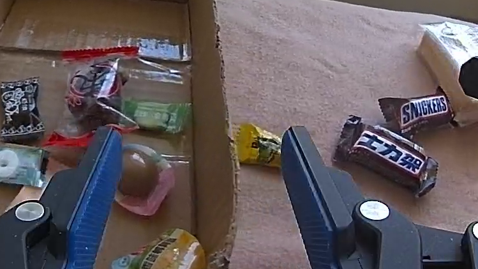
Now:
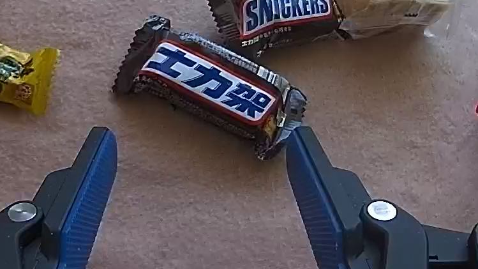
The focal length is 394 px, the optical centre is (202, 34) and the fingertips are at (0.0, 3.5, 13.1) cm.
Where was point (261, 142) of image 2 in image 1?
[418, 187]
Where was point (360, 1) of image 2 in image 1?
[464, 102]
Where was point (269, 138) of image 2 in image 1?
[421, 185]
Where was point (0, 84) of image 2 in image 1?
[273, 155]
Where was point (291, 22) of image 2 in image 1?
[428, 117]
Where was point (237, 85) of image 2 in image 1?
[405, 154]
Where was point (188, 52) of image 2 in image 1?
[378, 135]
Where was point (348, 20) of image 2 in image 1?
[457, 115]
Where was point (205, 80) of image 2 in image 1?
[389, 151]
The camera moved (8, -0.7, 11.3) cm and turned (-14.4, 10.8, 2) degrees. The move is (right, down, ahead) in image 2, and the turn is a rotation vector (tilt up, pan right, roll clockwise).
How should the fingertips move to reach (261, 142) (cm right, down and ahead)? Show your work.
Same point in image 1: (418, 187)
Lens distortion: too large to triangulate
Depth by eye: about 15.7 cm
Right of the camera: about 2.5 cm
Down from the camera: about 4.5 cm
From the fingertips = (right, down, depth) - fingertips = (2.5, 4.5, 15.7) - (0.0, 3.5, 13.1) = (2.5, 1.0, 2.6) cm
Between the fingers? no
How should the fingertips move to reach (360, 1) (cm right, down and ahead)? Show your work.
Same point in image 1: (464, 102)
Lens distortion: too large to triangulate
Depth by eye: about 19.4 cm
Right of the camera: about 8.3 cm
Down from the camera: about -1.7 cm
From the fingertips = (right, down, depth) - fingertips = (8.3, -1.7, 19.4) - (0.0, 3.5, 13.1) = (8.3, -5.2, 6.3) cm
Between the fingers? no
